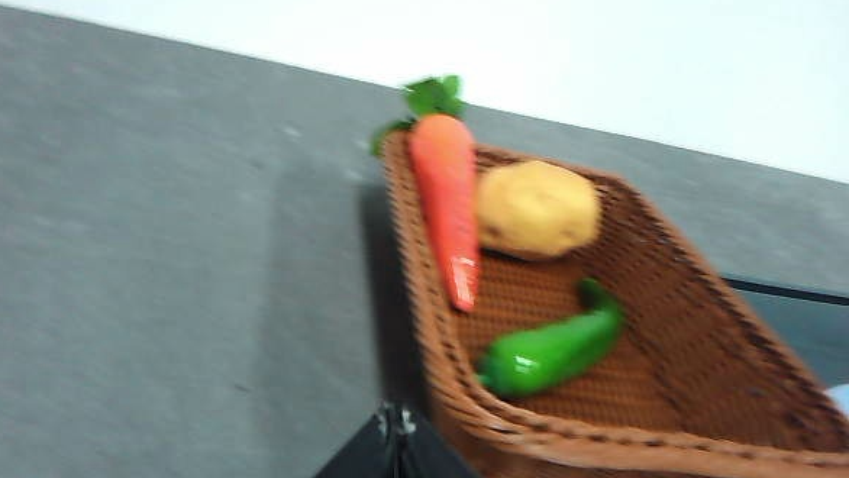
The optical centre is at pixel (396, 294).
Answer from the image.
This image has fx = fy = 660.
Prompt: how far away is the tan potato from the gripper's fingertips in x, y and z? use centimeters and camera axes x right, y up, z forward, measuring from the fingertips.
Response: 9.1, 8.2, 28.0

Prompt: Using the camera's axis convention (x right, y up, z forward), give the vector in centimeters that goes from the gripper's fingertips to the green pepper.
Response: 7.6, -0.1, 18.2

Prompt: Please provide the x, y, z coordinates, in centimeters, of the orange carrot in a frame centered at the closed fingertips of the gripper and aligned with the camera (x right, y up, z forward).
Response: 3.0, 8.0, 25.8

